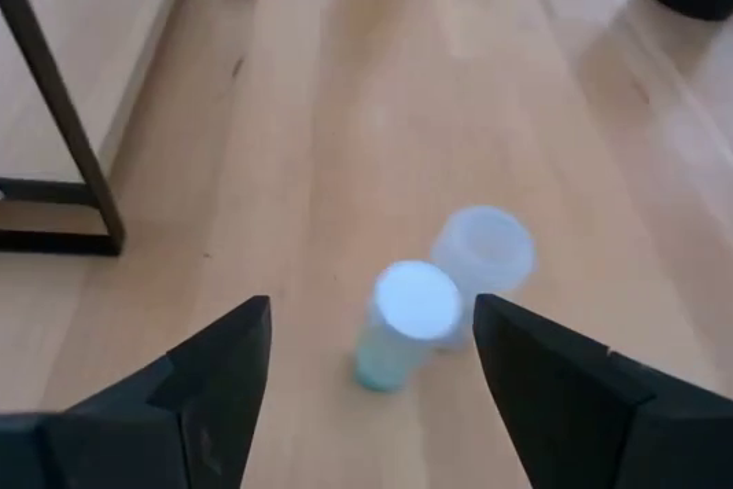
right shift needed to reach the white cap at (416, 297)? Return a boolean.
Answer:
true
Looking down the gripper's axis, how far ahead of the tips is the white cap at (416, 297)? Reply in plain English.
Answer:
Counting only the direction the gripper points, the white cap at (416, 297) is ahead of the jaw tips by 2.2 cm.
